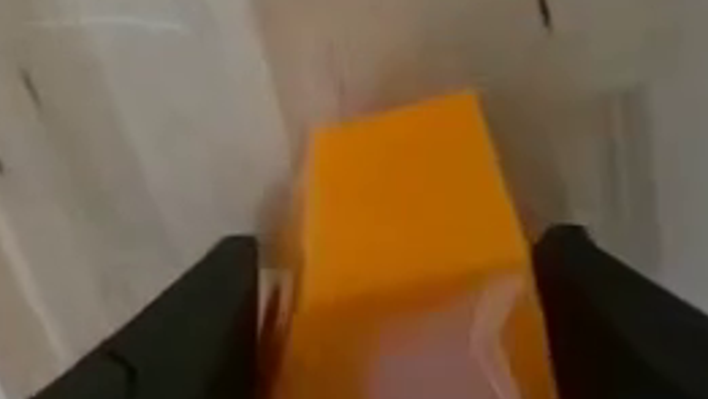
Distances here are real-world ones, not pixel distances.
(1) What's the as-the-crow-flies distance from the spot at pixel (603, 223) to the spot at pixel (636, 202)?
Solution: 0.2 inches
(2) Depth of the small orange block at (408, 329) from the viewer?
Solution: 3.2 inches
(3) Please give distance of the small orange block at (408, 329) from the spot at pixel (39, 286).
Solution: 2.2 inches
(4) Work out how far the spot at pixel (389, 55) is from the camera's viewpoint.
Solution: 4.1 inches
